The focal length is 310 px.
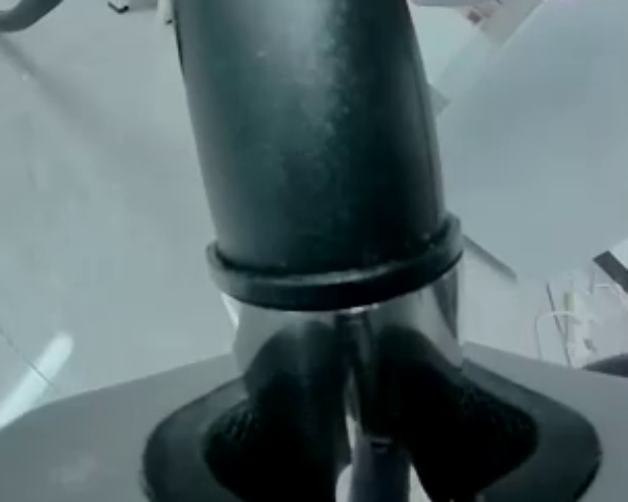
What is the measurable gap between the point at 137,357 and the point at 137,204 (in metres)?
0.215

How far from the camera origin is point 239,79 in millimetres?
65

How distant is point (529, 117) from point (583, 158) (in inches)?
5.33

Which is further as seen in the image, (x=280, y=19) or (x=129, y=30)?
(x=129, y=30)

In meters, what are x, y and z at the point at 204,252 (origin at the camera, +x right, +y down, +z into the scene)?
(-0.160, 0.004, 0.458)

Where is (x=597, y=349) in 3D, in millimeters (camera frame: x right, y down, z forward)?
(856, 353, 749)

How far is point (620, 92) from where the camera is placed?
1.030 ft

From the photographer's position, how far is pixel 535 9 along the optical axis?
0.301m

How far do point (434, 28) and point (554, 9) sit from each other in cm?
69.8

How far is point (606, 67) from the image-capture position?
30.1 centimetres

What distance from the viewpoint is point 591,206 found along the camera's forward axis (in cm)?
47.5

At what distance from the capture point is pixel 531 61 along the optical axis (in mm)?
357

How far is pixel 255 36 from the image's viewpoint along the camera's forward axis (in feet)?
0.196

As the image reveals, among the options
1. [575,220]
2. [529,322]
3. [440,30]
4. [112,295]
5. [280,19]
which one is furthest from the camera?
[440,30]

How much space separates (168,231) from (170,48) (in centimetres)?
47.6

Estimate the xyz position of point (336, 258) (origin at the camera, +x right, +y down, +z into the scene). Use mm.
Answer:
(5, 2, 74)

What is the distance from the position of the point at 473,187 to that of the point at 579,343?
600 mm

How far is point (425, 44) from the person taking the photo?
0.894 m

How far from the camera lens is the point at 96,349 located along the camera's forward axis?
0.348m

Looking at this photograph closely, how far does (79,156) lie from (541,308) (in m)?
1.075

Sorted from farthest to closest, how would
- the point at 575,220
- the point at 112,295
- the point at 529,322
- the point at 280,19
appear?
1. the point at 529,322
2. the point at 575,220
3. the point at 112,295
4. the point at 280,19

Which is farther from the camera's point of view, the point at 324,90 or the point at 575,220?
the point at 575,220

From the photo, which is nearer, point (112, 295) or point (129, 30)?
point (112, 295)
